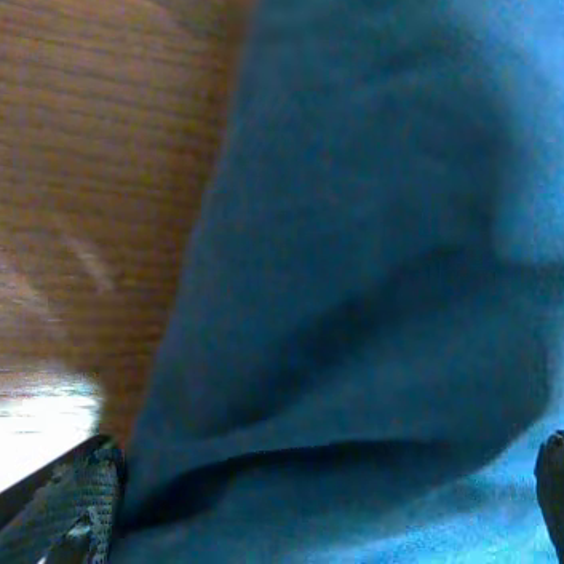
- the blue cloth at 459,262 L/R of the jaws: Right
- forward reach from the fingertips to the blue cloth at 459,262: 2.2 in
